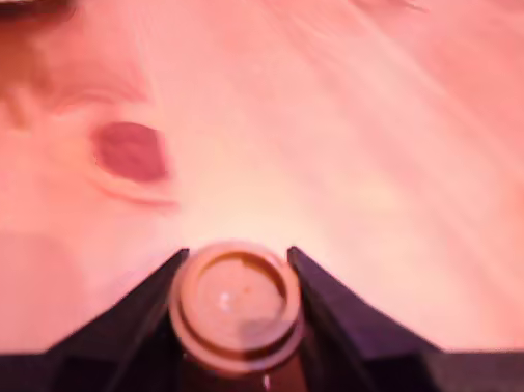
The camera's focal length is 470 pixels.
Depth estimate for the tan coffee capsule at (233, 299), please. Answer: About 9.9 cm
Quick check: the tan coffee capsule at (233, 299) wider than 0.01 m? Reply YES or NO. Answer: YES
